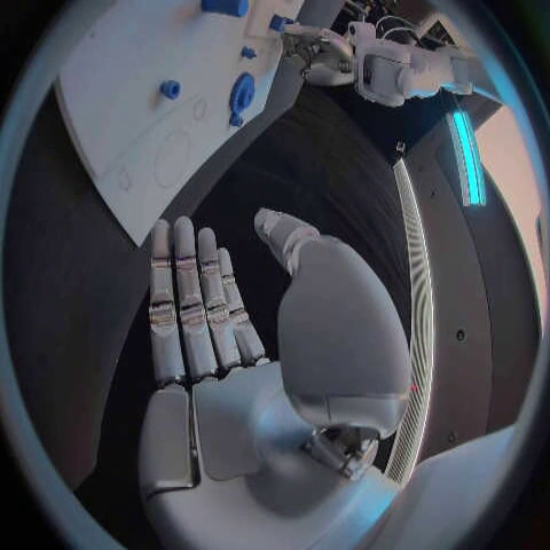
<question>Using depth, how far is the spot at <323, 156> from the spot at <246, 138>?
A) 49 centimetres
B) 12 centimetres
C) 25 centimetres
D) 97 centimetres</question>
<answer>D</answer>
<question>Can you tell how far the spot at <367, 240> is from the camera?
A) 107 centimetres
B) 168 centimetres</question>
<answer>A</answer>
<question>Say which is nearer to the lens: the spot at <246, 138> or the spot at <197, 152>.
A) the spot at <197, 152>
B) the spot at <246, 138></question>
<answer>A</answer>
